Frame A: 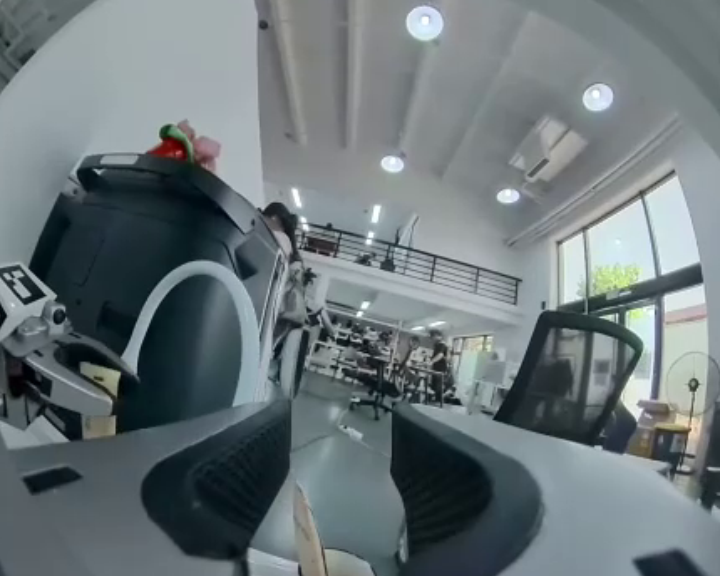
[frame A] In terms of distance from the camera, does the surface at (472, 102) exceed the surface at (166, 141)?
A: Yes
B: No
A: Yes
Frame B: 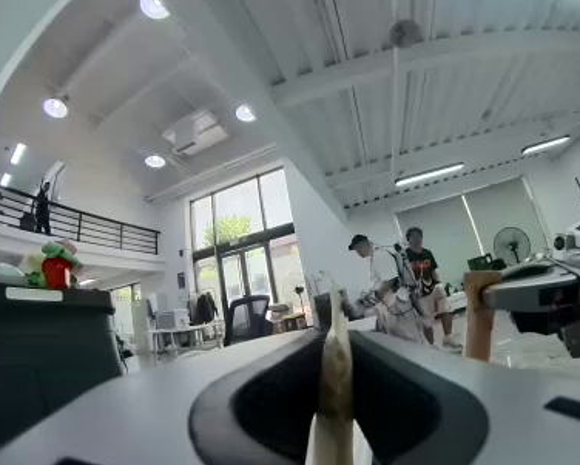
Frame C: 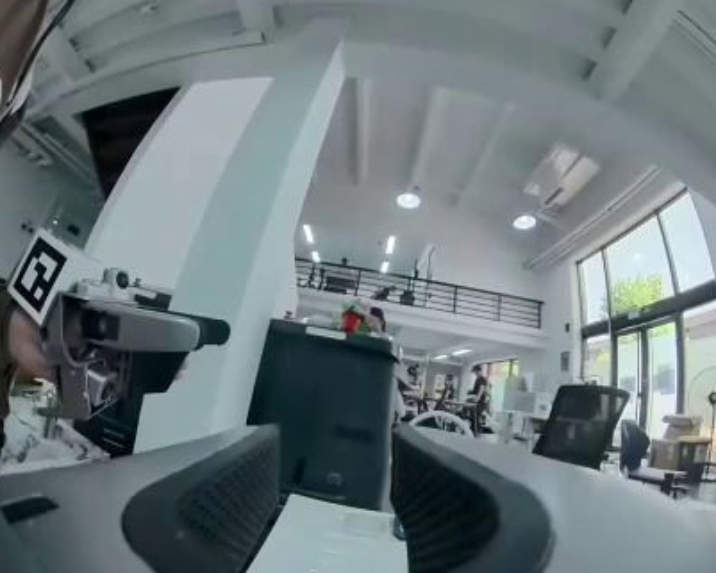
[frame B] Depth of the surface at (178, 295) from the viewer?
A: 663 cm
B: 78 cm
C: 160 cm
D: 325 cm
A: 663 cm
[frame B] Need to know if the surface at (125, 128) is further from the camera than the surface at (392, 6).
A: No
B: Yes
B: Yes
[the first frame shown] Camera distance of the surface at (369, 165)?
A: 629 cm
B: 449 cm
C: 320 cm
A: 629 cm
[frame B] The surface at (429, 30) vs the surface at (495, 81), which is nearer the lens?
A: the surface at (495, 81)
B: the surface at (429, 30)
B: the surface at (429, 30)
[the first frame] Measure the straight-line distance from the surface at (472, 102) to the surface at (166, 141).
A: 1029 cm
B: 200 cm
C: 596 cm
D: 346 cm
C: 596 cm
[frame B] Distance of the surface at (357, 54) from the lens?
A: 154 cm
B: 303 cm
A: 154 cm
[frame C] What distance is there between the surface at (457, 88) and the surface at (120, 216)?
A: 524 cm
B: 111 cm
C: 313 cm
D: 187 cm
D: 187 cm
